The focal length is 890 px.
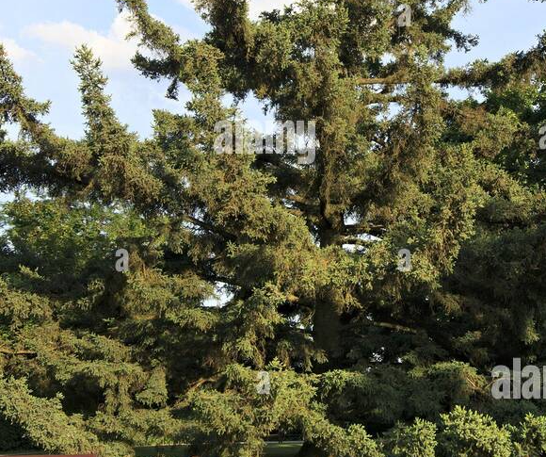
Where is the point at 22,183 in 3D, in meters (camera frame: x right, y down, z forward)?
(-5.64, -1.02, 19.94)

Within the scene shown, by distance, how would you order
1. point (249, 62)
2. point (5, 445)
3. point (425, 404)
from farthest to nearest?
1. point (5, 445)
2. point (249, 62)
3. point (425, 404)

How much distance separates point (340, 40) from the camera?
20119 mm

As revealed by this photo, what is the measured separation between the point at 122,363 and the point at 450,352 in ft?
22.5

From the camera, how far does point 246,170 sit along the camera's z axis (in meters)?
17.1

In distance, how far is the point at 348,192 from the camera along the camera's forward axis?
19486 mm

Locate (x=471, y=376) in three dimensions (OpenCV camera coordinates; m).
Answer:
(3.71, 2.76, 16.90)

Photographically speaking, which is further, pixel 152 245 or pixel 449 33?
pixel 449 33

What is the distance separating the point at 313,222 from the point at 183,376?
182 inches

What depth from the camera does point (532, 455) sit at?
52.0 feet

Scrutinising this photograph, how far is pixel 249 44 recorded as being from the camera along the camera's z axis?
1916 centimetres

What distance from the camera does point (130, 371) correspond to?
18.4 m

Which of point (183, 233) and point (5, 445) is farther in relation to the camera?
point (5, 445)

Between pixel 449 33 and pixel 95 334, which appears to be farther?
pixel 449 33

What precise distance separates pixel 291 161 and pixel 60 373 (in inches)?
277

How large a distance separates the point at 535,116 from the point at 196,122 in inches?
765

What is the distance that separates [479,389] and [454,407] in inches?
25.9

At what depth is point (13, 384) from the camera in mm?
17679

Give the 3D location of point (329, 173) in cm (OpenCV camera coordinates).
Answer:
(123, -121, 1949)

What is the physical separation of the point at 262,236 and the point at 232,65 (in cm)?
509

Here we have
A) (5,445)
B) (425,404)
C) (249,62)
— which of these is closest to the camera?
(425,404)

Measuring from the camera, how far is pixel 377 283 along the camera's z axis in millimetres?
17284

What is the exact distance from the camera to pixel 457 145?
20.8 metres
